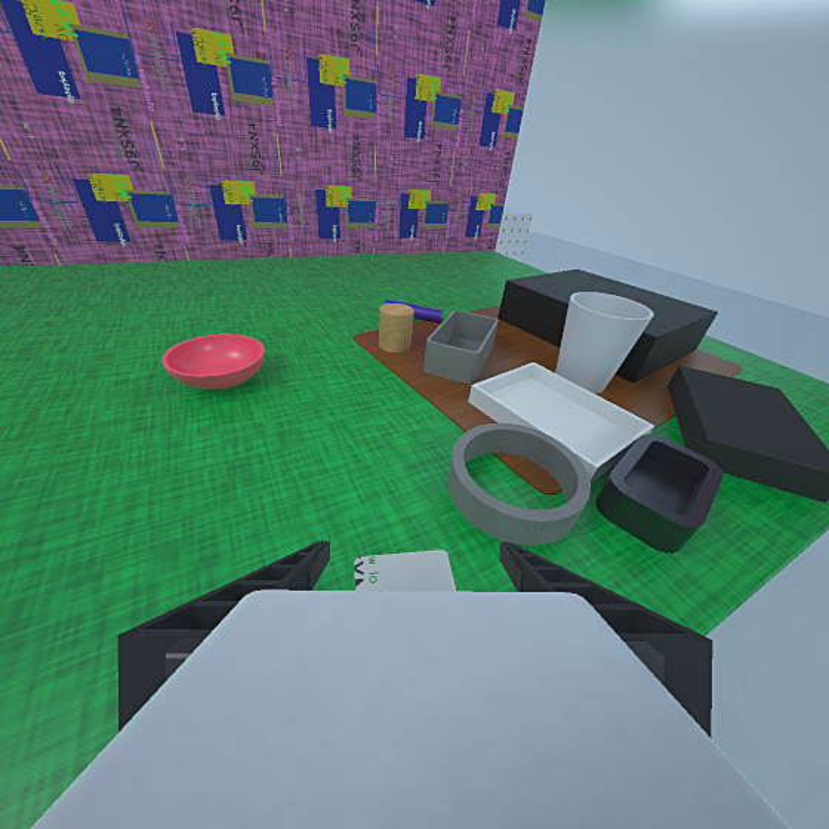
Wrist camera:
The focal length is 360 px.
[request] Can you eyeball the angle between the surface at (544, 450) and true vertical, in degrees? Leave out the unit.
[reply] 1
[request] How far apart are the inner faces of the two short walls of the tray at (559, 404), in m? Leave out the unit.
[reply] 0.120
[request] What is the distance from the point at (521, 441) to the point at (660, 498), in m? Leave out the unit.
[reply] 0.101
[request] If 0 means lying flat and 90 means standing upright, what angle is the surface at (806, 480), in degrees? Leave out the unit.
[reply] 90
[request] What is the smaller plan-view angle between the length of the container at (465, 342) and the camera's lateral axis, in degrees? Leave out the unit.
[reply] 68
